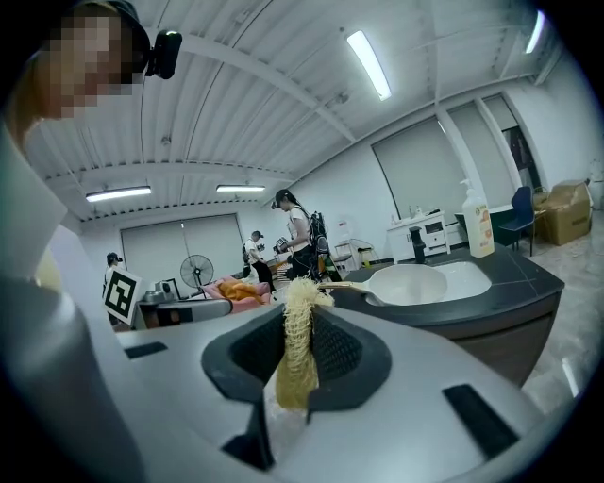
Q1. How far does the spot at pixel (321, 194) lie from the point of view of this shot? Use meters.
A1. approximately 3.79 metres

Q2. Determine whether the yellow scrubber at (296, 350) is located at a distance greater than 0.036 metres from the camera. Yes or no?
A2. yes

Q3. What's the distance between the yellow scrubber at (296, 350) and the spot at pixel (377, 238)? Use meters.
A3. approximately 3.40 metres

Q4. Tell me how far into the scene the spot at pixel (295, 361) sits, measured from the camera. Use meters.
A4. approximately 0.09 metres

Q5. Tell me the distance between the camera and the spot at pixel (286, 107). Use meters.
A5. approximately 1.70 metres

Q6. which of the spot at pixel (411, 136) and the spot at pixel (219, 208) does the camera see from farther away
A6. the spot at pixel (219, 208)

